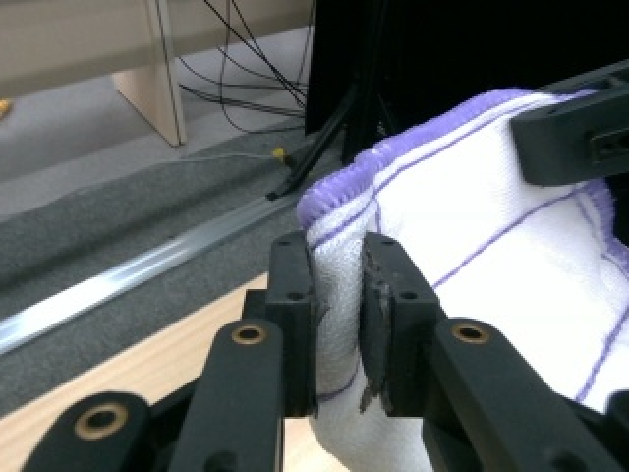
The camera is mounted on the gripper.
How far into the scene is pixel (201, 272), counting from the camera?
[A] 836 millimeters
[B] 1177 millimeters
[B] 1177 millimeters
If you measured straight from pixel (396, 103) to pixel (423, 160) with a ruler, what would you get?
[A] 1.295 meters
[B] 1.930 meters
[A] 1.295 meters
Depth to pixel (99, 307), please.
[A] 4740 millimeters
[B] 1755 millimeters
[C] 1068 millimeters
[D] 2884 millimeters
[C] 1068 millimeters
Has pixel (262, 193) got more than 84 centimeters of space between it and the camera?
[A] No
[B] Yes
[B] Yes
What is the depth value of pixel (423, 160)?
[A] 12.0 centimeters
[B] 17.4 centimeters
[A] 12.0 centimeters
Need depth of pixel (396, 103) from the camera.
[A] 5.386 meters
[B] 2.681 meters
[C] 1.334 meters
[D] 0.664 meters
[C] 1.334 meters
